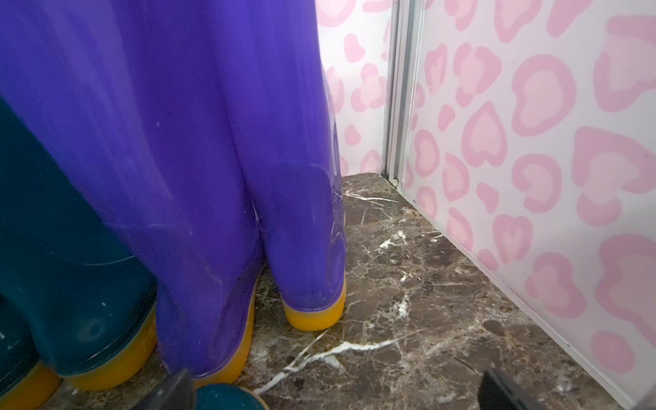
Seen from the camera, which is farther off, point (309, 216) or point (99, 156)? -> point (309, 216)
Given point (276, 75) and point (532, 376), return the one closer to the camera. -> point (276, 75)
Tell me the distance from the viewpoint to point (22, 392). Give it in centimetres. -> 19.9 centimeters
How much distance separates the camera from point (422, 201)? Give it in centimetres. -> 51.1 centimeters
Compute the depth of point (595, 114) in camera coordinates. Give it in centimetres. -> 25.0 centimeters
